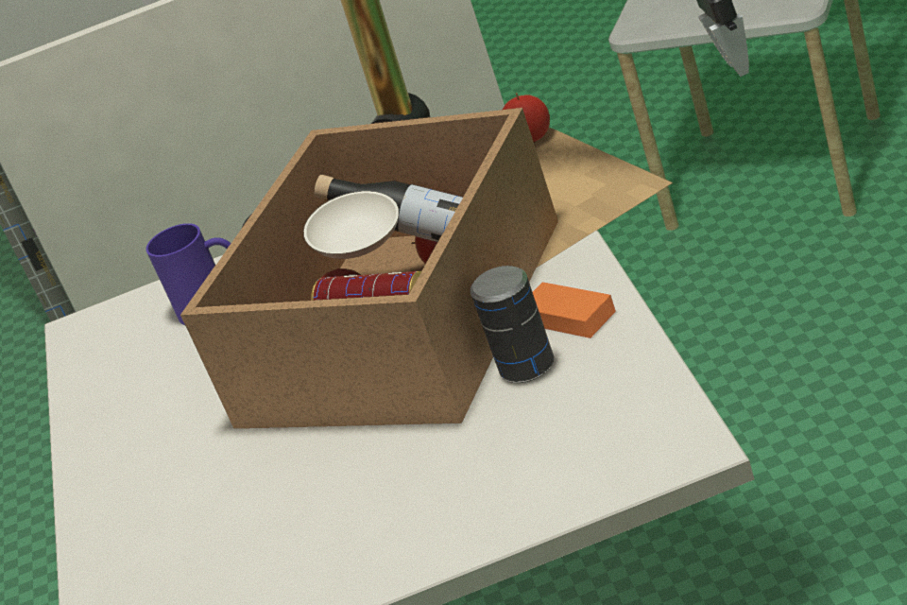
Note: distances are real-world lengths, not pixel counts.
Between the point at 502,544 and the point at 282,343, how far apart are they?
1.219ft

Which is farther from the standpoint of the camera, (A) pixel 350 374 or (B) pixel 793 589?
(B) pixel 793 589

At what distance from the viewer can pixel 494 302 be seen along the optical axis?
193.8 centimetres

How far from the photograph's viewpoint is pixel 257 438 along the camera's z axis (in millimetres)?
2070

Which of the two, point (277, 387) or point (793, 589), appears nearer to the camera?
point (277, 387)

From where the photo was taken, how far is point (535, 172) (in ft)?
7.235

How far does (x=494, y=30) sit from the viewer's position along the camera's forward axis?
487.5cm

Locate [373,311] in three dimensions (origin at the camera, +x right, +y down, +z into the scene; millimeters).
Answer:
(-86, 10, 1912)

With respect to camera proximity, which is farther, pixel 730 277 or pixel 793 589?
pixel 730 277

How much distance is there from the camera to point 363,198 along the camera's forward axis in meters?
2.158

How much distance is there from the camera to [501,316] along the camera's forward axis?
1.947 meters

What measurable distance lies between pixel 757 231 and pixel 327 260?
1.584 metres

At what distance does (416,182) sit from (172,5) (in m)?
0.564

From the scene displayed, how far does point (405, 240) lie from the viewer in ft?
7.673

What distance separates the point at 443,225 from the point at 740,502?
109.1 centimetres

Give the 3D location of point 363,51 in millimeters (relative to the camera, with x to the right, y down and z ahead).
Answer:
(-116, -322, 2266)

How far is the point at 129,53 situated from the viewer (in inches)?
103.44
